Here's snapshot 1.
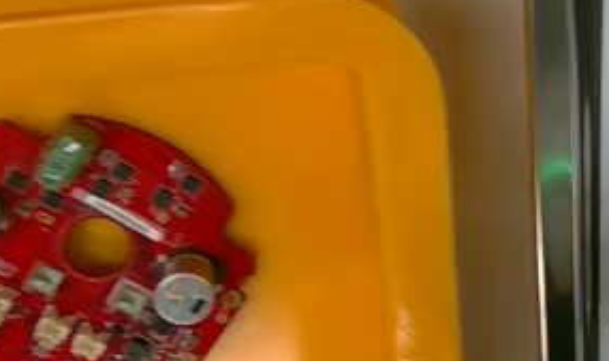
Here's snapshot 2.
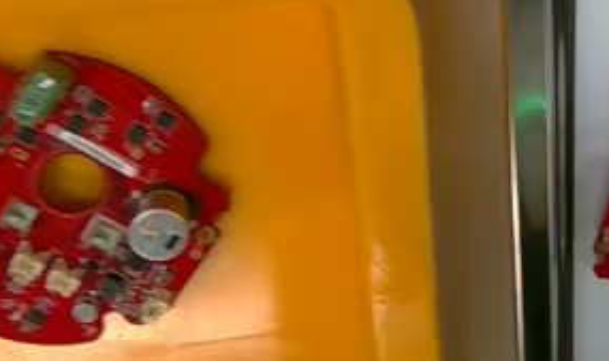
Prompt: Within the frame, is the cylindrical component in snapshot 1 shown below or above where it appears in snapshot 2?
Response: Below

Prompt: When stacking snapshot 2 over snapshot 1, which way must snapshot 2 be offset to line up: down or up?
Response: Down

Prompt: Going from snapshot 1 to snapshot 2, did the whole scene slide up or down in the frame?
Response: Up

